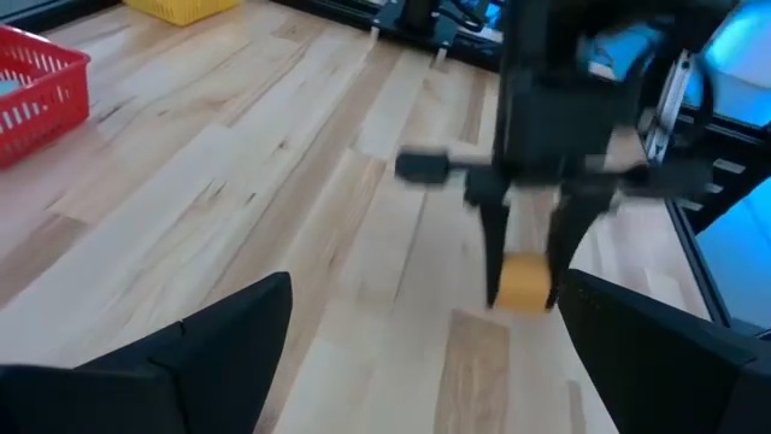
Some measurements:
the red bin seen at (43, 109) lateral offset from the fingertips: Left by 27.7 centimetres.
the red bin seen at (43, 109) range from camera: 29.7 centimetres.
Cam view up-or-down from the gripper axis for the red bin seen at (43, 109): Up.
